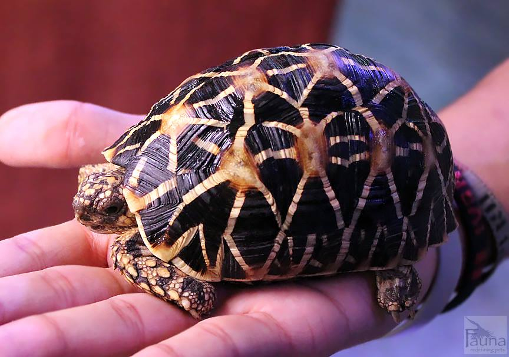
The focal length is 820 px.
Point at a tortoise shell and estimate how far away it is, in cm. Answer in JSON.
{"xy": [289, 169], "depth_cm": 26.8}
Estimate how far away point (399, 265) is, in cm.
29.3
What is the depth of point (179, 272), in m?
0.276
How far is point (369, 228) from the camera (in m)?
0.279
